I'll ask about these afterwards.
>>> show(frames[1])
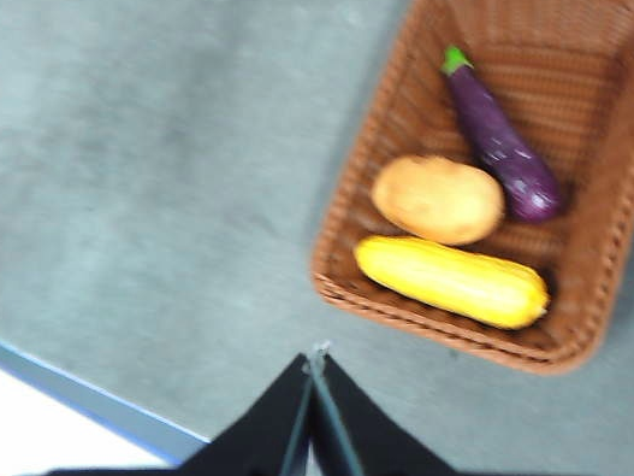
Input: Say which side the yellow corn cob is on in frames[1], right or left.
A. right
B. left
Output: A
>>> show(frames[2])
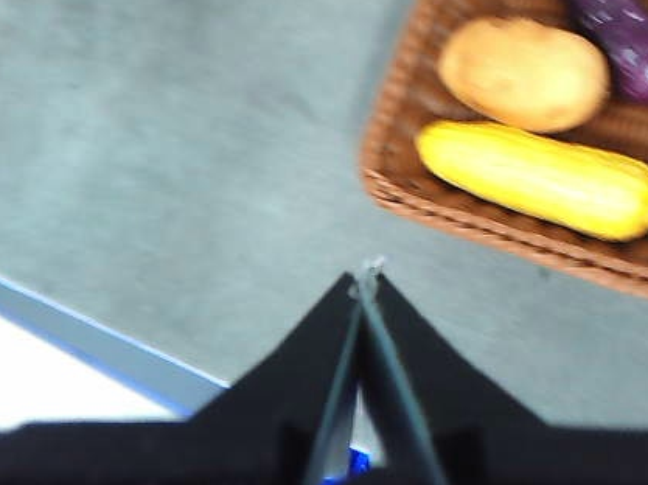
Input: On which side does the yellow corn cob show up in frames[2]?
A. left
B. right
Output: B
